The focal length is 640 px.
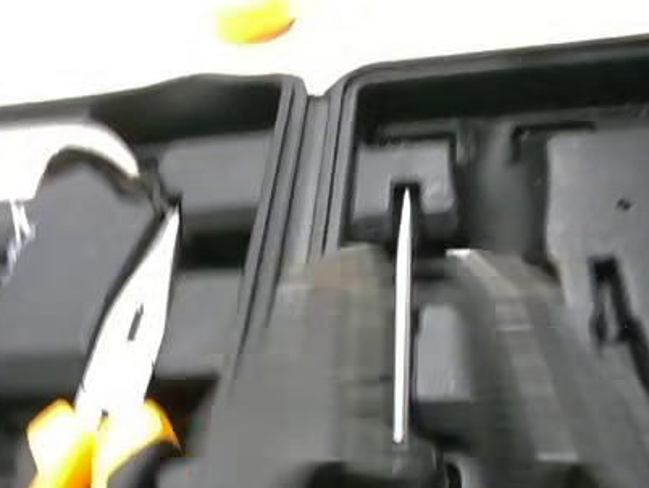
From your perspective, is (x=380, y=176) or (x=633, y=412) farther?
(x=380, y=176)

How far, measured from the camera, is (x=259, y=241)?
167 mm

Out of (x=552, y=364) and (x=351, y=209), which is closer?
(x=552, y=364)

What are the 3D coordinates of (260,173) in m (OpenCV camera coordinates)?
(-0.018, -0.020, 0.188)

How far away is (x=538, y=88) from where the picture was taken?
0.20m

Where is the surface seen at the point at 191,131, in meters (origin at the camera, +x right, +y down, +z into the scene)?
(-0.044, -0.037, 0.224)

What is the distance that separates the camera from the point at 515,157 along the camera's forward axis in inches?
7.58

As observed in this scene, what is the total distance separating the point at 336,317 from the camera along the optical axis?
7.0cm

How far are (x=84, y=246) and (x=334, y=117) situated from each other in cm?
8.1

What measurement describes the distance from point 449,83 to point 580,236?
7.0 centimetres

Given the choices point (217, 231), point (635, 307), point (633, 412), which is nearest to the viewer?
point (633, 412)

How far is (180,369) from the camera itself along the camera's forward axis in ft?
0.50

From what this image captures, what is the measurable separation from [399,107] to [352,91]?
0.052ft

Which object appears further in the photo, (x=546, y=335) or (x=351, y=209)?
(x=351, y=209)

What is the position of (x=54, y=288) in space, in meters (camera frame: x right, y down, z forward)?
(-0.072, 0.012, 0.178)

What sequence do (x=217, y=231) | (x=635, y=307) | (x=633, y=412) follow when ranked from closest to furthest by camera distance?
(x=633, y=412) < (x=635, y=307) < (x=217, y=231)

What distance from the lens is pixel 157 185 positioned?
200 mm

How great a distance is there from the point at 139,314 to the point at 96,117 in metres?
0.09

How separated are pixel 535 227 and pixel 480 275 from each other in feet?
0.31

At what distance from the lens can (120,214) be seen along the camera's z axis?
193 mm

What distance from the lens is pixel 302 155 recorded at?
188 millimetres

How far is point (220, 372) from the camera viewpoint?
0.491 ft

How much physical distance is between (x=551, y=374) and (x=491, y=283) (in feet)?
0.06
